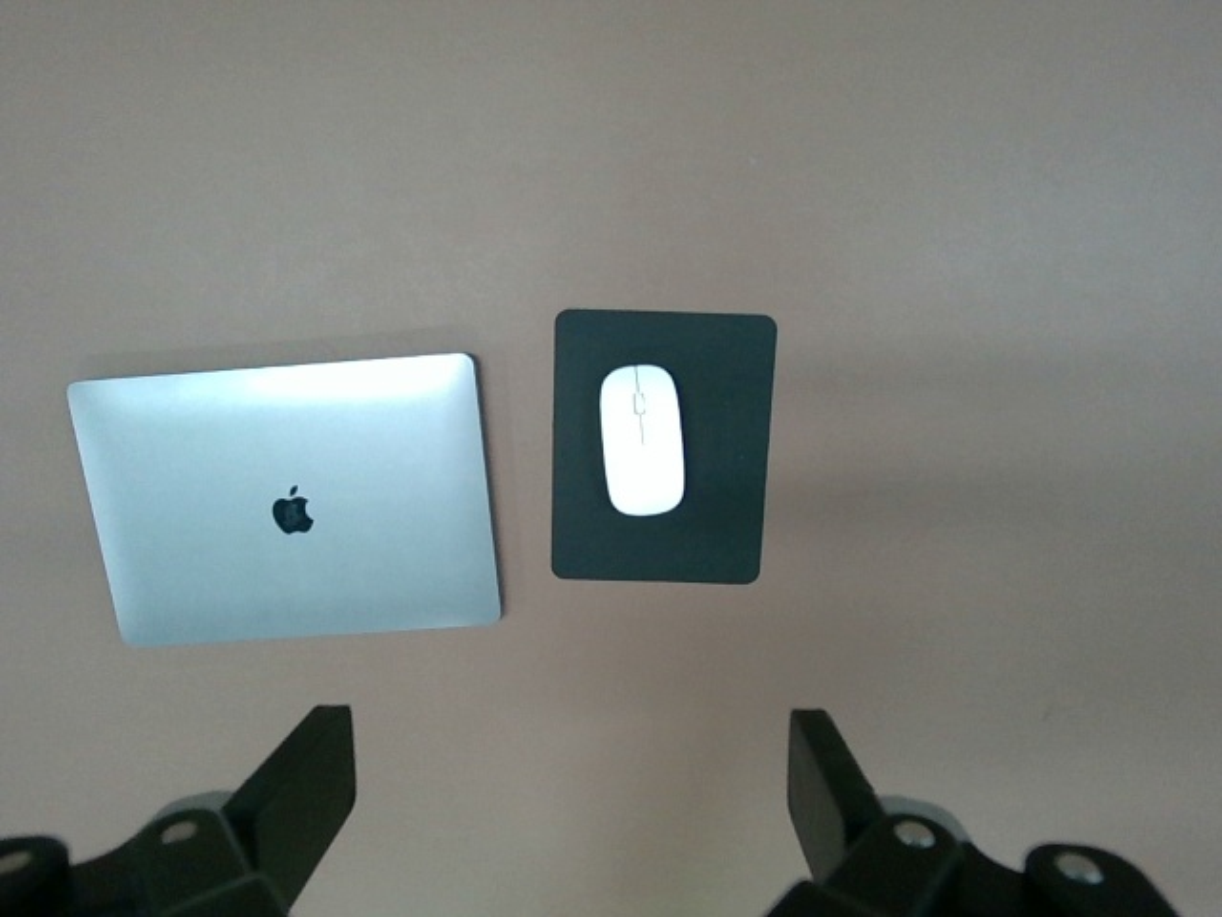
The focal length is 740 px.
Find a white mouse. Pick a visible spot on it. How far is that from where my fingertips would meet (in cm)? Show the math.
Where the fingertips would meet: at (570, 746), depth ≈ 16.4 cm
White mouse: at (638, 400), depth ≈ 53.5 cm
Ahead = object depth − fingertip depth = 53.5 − 16.4 = 37.1 cm
Right of the fingertips ≈ 2.6 cm
Down from the fingertips ≈ -11.0 cm
Total distance = √(ahead² + right² + down²) = √(37.1² + 2.6² + (-11.0)²) = 38.8 cm
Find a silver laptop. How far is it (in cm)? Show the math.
Pixel: (281, 501)
Edge pixels: (95, 516), (487, 487)
Span in the image = √((487 − 95)² + (516 − 487)²) = 393 px
True span ≈ 30.6 cm
Distance = focal length × true span / span in the image = 740 × 30.6 / 393 = 57.6 cm
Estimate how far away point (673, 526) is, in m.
0.58
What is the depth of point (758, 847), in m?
0.64
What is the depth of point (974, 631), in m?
0.60
